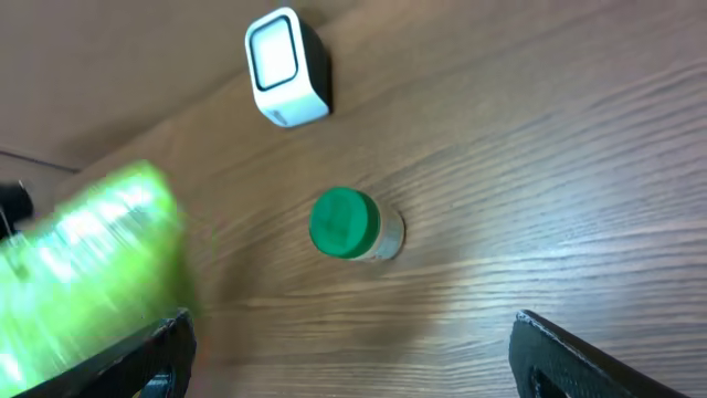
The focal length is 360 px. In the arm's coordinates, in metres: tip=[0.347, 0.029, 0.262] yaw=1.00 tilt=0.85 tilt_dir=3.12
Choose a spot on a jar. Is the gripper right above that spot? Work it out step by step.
Jar: at (357, 226)
Where the gripper would land: (503, 306)
Error right in the image ≈ -0.104 m
Error up in the image ≈ 0.069 m
Image right, in the arm's axes = (cos(yaw), sin(yaw)) = (cos(1.00), sin(1.00)) = (0.540, 0.841)
Image up, in the arm's axes = (-sin(yaw), cos(yaw)) = (-0.841, 0.540)
Move = error right * image right + error up * image up = -0.104 * (0.540, 0.841) + 0.069 * (-0.841, 0.540) = (-0.114, -0.050) m
Goal = tip + move = (0.347, 0.029) + (-0.114, -0.050) = (0.233, -0.021) m
Length of the move = sqrt((-0.114)^2 + (-0.050)^2) = 0.124 m
Lined up (within 0.02 m)? 0.124 >= 0.02, so no
